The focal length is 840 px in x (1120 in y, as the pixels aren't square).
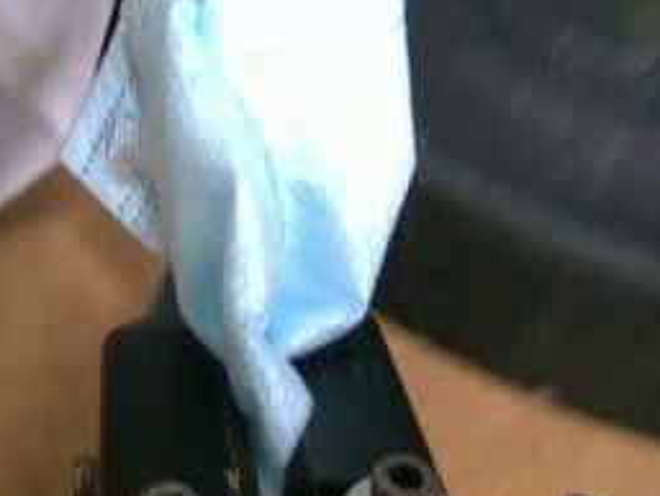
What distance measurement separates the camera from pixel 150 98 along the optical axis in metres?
0.110

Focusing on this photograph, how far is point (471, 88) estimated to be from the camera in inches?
5.94

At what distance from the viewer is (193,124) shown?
0.105m

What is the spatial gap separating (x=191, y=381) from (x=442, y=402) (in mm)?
71

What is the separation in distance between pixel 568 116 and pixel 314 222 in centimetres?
6.2

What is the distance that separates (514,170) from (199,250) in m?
0.065

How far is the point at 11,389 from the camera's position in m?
0.149

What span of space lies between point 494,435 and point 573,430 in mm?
16

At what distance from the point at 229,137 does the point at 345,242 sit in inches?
0.73

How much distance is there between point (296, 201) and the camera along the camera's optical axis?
0.357 feet

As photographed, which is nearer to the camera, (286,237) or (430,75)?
(286,237)

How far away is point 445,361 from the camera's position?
0.553 ft

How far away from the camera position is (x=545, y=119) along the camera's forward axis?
15.2 cm

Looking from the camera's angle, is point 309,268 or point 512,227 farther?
point 512,227

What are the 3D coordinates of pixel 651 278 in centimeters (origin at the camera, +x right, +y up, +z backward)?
(5.3, -0.4, -15.8)

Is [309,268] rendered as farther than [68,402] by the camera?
No

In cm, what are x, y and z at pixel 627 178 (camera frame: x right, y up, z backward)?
(4.8, 0.8, -15.3)

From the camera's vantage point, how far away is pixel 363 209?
0.112 m

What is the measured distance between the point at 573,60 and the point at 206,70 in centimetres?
7.5

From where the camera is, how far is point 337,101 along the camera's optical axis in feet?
0.366

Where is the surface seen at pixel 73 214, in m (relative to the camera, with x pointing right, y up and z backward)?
(-0.054, 0.005, -0.167)
